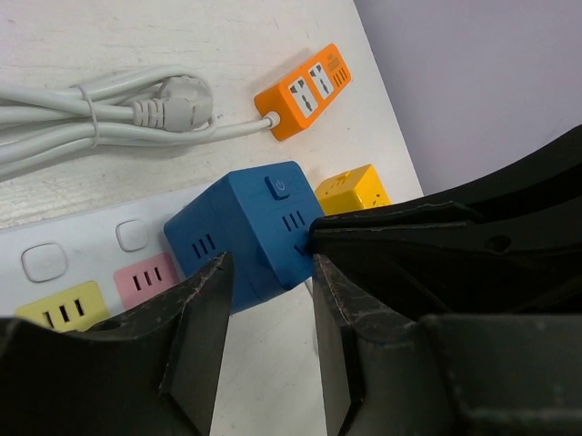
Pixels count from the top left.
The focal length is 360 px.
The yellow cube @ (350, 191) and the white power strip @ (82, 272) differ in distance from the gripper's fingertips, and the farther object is the yellow cube.
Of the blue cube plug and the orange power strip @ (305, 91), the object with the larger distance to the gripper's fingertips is the orange power strip.
